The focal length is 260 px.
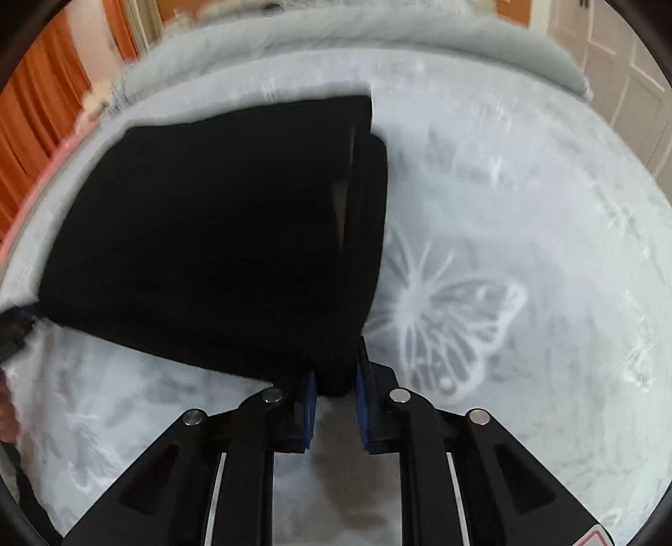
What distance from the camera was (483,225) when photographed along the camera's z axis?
0.15 m

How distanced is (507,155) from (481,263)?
14.6 cm

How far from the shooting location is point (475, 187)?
0.559ft

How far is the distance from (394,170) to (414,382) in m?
0.15

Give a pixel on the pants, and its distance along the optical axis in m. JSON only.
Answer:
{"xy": [219, 235], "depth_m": 0.146}

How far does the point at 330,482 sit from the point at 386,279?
0.11 metres

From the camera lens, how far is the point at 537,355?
0.11 m

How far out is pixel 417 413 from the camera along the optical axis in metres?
0.07

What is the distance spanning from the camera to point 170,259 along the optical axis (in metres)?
0.14

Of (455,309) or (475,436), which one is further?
(455,309)

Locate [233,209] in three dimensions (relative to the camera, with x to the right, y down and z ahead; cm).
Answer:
(-6.6, -4.6, 15.0)

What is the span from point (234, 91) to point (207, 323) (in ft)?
1.46

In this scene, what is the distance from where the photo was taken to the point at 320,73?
0.34 meters

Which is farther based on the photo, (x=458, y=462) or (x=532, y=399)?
(x=532, y=399)

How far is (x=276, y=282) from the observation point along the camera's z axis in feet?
0.44

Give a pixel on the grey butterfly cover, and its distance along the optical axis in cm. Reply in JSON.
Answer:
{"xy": [504, 252], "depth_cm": 14.1}

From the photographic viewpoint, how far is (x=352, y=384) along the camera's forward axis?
113mm

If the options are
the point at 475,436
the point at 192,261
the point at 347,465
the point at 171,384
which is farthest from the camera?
the point at 192,261

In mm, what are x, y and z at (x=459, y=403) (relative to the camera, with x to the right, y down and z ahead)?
(58, 58, 105)
